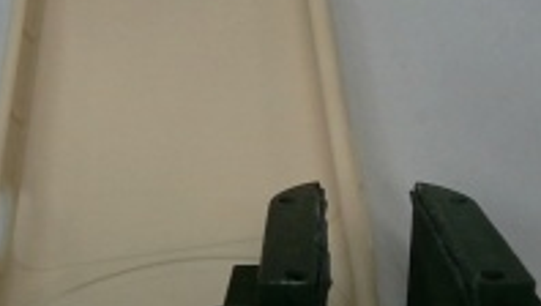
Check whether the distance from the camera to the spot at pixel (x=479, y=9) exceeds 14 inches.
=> No.
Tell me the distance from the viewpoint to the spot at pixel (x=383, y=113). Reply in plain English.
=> The range from the camera to the spot at pixel (x=383, y=113) is 5.3 inches.
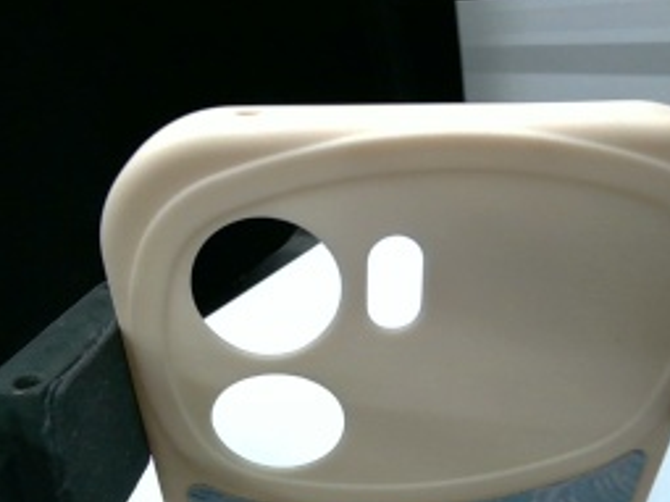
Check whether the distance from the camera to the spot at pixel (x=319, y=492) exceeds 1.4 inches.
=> Yes.
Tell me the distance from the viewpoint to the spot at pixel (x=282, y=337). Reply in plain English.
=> The range from the camera to the spot at pixel (x=282, y=337) is 16.7 inches.
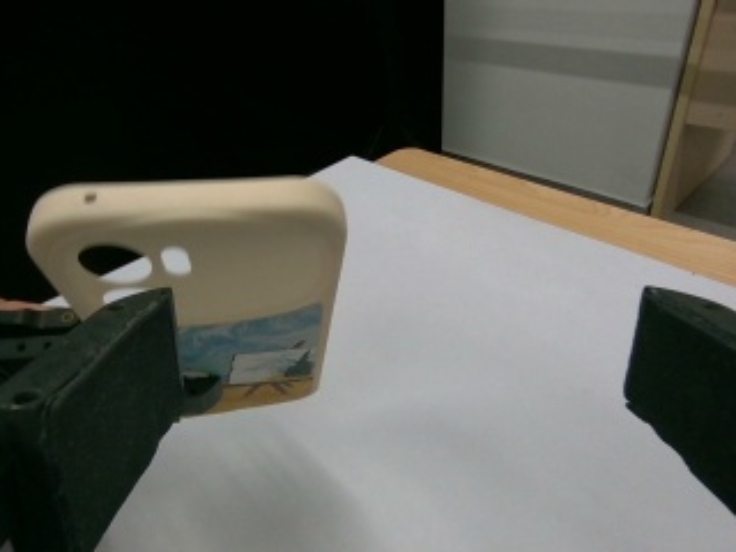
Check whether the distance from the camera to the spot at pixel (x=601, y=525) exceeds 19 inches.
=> No.
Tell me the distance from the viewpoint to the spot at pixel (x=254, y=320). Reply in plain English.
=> The range from the camera to the spot at pixel (x=254, y=320) is 6.7 inches.
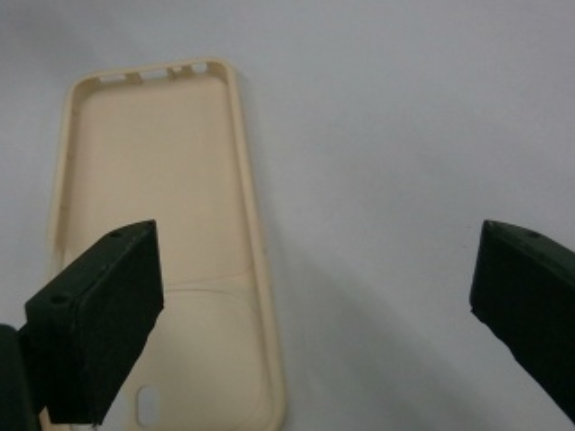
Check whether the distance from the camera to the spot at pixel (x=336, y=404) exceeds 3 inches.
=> Yes.
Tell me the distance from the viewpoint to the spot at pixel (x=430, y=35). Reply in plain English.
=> The range from the camera to the spot at pixel (x=430, y=35) is 8.4 inches.
